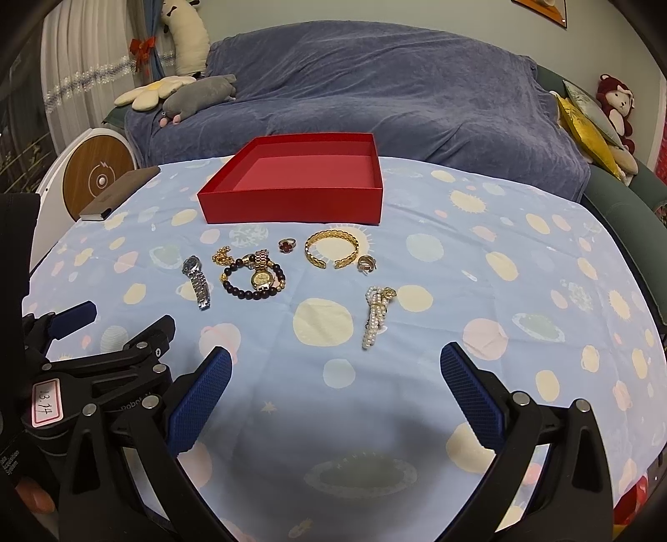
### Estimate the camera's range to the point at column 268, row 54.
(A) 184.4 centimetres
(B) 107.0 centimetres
(B)

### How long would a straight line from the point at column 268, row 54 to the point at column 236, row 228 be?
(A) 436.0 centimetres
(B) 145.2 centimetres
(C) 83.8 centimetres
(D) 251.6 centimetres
(B)

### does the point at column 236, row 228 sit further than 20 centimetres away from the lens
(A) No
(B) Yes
(B)

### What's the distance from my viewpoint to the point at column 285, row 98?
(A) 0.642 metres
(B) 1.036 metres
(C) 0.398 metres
(B)

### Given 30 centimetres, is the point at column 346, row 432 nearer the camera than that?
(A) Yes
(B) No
(A)

